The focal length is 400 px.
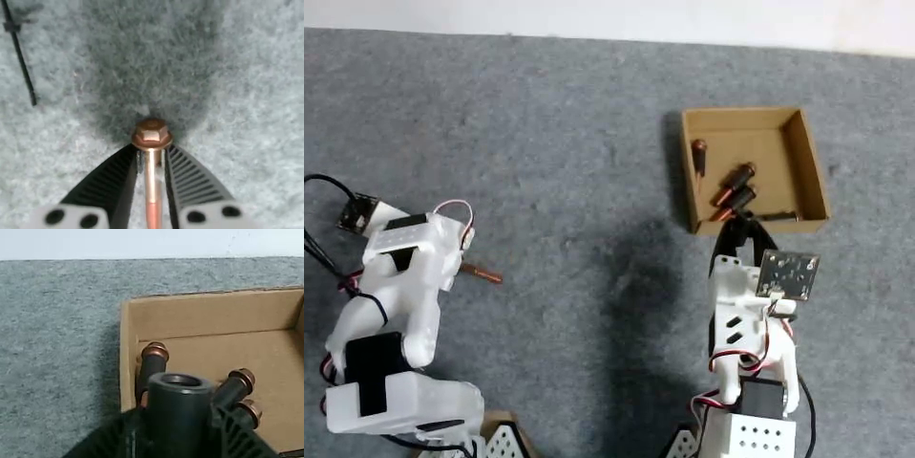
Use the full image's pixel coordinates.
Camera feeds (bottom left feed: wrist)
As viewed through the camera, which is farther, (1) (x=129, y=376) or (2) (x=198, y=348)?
(2) (x=198, y=348)

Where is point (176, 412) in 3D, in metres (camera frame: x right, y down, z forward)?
(0.007, 0.020, 0.117)

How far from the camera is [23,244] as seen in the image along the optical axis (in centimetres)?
44.9

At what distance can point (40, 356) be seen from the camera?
0.33m

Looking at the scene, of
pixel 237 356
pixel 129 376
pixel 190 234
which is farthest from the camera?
pixel 190 234

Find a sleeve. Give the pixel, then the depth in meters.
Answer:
(169, 438), 0.119 meters

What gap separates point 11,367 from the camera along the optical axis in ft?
1.04

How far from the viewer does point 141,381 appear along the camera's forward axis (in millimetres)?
275

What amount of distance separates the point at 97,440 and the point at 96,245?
366 mm

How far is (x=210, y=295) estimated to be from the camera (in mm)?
312

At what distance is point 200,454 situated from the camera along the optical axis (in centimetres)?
12.3

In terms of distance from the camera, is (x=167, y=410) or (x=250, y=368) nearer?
(x=167, y=410)

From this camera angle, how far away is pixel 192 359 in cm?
31.2

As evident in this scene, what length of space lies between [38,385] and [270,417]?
0.16 metres

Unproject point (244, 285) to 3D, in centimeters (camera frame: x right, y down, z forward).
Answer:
(9.3, -5.9, 40.2)

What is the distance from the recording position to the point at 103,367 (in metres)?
0.31

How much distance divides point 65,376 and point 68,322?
0.07 metres
